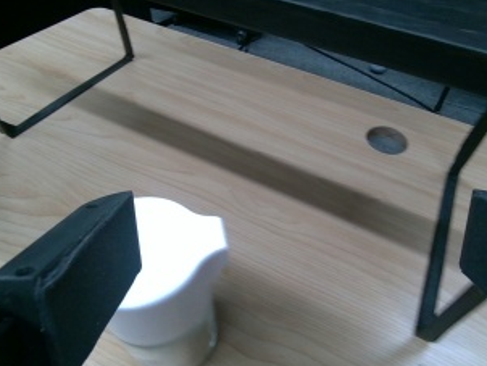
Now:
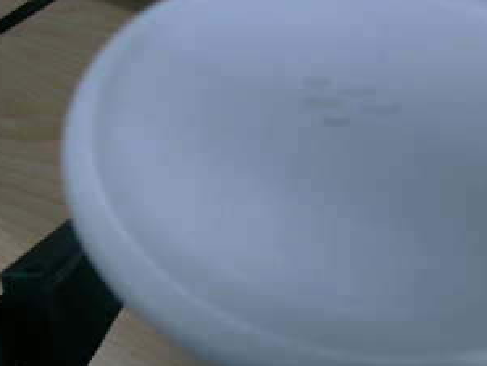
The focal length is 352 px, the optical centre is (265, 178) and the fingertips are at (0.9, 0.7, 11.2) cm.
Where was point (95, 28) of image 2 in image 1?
[83, 133]
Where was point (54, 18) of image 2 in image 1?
[55, 124]
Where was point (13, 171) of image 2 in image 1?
[23, 235]
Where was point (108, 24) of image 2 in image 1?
[92, 131]
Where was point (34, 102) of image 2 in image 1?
[38, 188]
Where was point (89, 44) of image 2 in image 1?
[78, 146]
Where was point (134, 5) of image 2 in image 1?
[112, 116]
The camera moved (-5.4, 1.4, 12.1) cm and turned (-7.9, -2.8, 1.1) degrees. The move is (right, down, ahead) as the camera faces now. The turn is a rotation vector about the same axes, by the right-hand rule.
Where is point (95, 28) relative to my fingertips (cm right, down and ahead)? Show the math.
Match in image 1: (83, 133)
Lens distortion: small
Corrected for the turn = (83, 133) rotated by (7.9, 2.8, -1.1) degrees = (99, 88)
Shift in y = 88 − 28 = 60 px
Pixels from centre = 88 − 178 = -90 px
Depth = (focal length × move down − pixels from centre × move ahead) / shift = (352 × 1.4 − (-90) × 12.1) / 60 = (492.8 − (-1089)) / 60 = 1581.8 / 60 = 26.4 cm
Right of the camera ≈ -12.8 cm
Down from the camera ≈ -11.4 cm
Offset = (right, down, depth) − fingertips = (-12.8, -11.4, 26.4) − (0.9, 0.7, 11.2) = (-13.7, -12.1, 15.2) cm
Is that point where the fingertips would close? no
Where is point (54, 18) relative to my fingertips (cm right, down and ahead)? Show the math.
Match in image 1: (55, 124)
Lens distortion: small
Corrected for the turn = (55, 124) rotated by (7.9, 2.8, -1.1) degrees = (70, 79)
Shift in y = 79 − 18 = 61 px
Pixels from centre = 79 − 178 = -99 px
Depth = (focal length × move down − pixels from centre × move ahead) / shift = (352 × 1.4 − (-99) × 12.1) / 61 = (492.8 − (-1197.9)) / 61 = 1690.7 / 61 = 27.7 cm
Right of the camera ≈ -16.8 cm
Down from the camera ≈ -12.8 cm
Offset = (right, down, depth) − fingertips = (-16.8, -12.8, 27.7) − (0.9, 0.7, 11.2) = (-17.7, -13.5, 16.5) cm
Is that point where the fingertips would close? no
